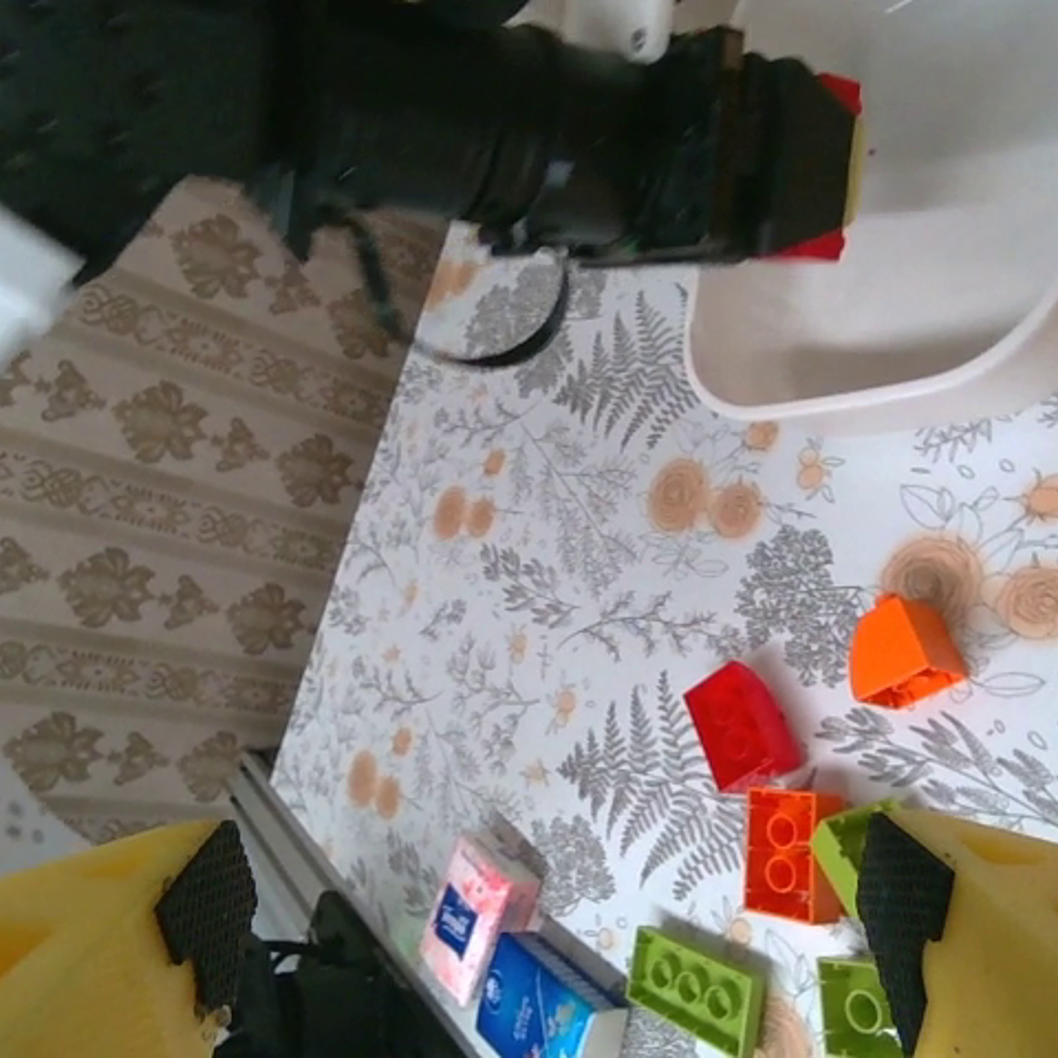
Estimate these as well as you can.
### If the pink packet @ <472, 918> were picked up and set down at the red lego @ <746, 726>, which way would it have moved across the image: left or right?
Right.

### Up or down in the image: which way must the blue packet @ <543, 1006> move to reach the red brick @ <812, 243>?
Up.

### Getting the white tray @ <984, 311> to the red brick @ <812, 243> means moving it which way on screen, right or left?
Left.

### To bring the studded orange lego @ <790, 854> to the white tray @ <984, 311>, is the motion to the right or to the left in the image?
Right.

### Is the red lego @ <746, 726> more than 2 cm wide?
Yes.

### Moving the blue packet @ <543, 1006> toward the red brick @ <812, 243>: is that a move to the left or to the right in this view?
Right.

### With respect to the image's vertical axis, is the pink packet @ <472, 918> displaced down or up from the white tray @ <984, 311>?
Down.

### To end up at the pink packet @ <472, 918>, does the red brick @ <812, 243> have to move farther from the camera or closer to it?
Farther.

